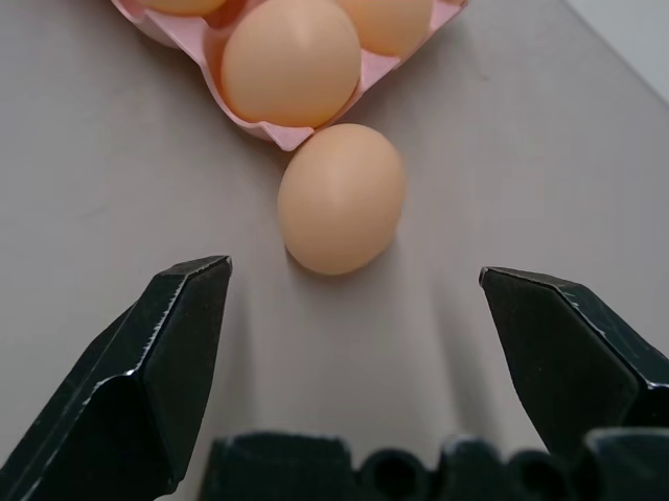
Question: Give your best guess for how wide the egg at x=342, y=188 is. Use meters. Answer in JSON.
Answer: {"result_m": 0.036}

